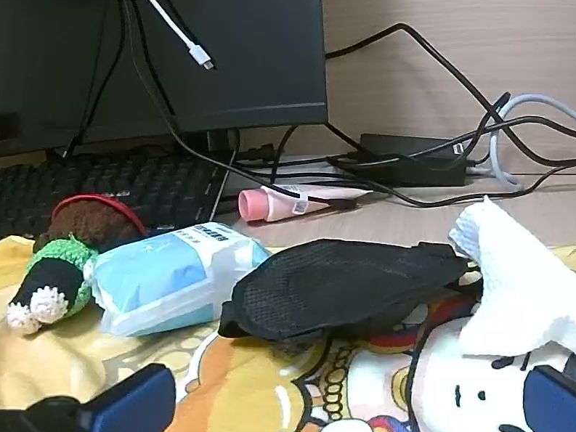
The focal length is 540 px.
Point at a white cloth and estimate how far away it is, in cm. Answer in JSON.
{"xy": [534, 302], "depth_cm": 23.7}
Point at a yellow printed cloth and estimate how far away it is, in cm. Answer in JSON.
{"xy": [384, 426], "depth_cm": 20.6}
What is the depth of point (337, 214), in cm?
48.9
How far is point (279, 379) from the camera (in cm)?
24.7
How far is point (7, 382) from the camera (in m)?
0.246
